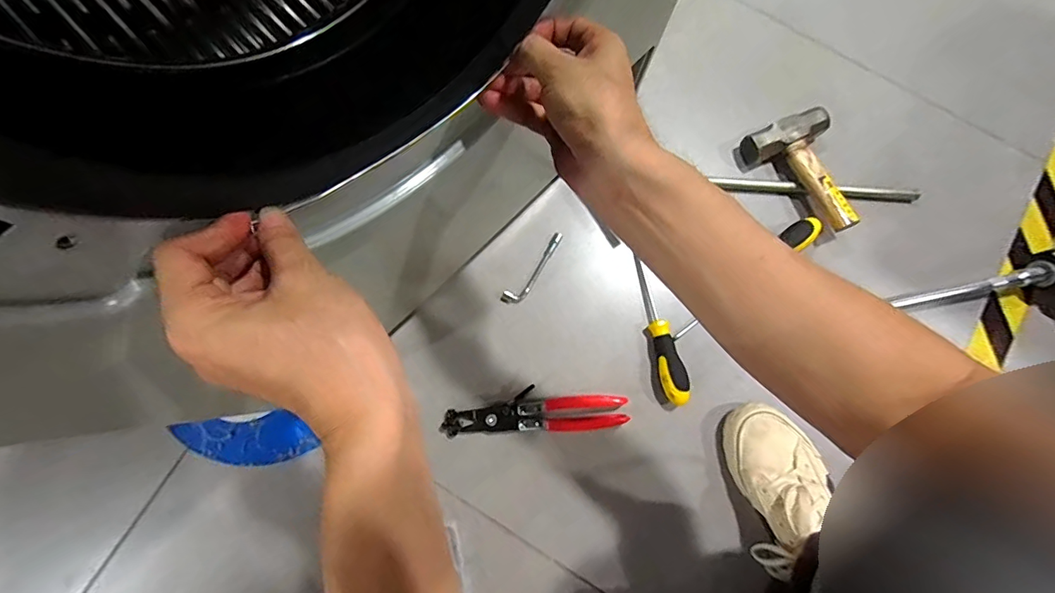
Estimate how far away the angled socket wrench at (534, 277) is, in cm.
58.7
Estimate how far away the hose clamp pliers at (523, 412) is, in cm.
55.3
